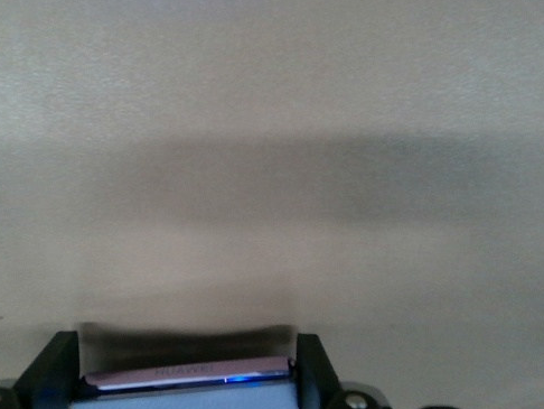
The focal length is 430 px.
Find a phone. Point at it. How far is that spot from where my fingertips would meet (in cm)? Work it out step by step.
Where the fingertips would meet: pixel (191, 350), depth ≈ 16.4 cm
Phone: pixel (186, 379), depth ≈ 13.5 cm
Ahead = object depth - fingertip depth = 13.5 - 16.4 = -2.9 cm
Right of the fingertips ≈ 0.0 cm
Down from the fingertips ≈ -0.1 cm
Straight-line distance = √(ahead² + right² + down²) = √((-2.9)² + 0.0² + (-0.1)²) = 2.9 cm
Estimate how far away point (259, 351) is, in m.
0.15
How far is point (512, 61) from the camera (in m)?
0.14
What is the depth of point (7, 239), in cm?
14.9
